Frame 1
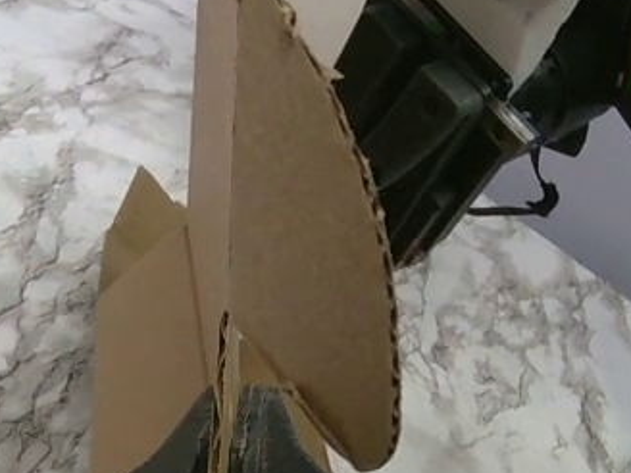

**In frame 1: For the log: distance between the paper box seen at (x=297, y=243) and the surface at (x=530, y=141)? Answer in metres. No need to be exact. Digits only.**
0.15

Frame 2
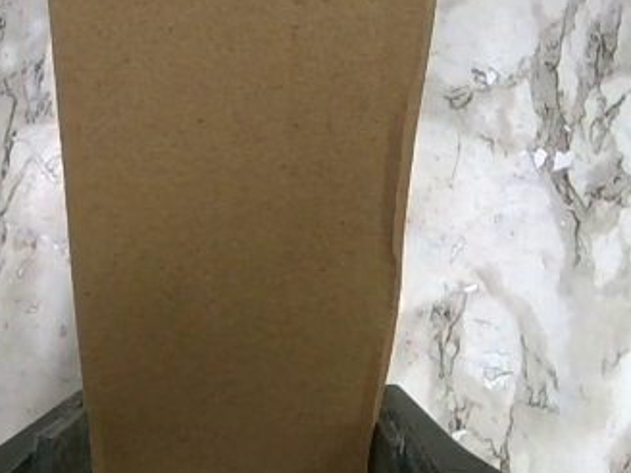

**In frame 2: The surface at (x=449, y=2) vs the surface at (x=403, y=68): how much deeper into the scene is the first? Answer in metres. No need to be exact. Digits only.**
0.22

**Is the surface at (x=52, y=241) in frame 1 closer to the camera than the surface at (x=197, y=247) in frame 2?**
No

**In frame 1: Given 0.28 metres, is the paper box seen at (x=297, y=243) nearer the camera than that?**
Yes

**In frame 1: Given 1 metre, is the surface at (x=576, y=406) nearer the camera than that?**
Yes

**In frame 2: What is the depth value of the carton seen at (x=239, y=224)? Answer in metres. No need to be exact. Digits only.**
0.11

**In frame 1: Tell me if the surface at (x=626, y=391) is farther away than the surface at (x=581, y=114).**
Yes

